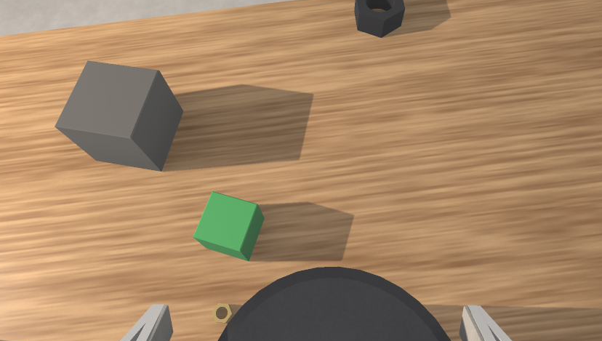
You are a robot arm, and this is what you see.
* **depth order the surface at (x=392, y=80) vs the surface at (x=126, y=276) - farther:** surface at (x=392, y=80)
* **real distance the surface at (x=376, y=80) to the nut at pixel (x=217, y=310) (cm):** 17.9
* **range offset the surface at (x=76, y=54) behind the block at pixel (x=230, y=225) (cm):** 8.8
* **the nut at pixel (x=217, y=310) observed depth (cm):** 21.9
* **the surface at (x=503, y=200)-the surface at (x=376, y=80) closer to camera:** surface at (x=503, y=200)
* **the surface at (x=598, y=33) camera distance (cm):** 28.4
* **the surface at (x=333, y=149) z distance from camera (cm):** 25.9
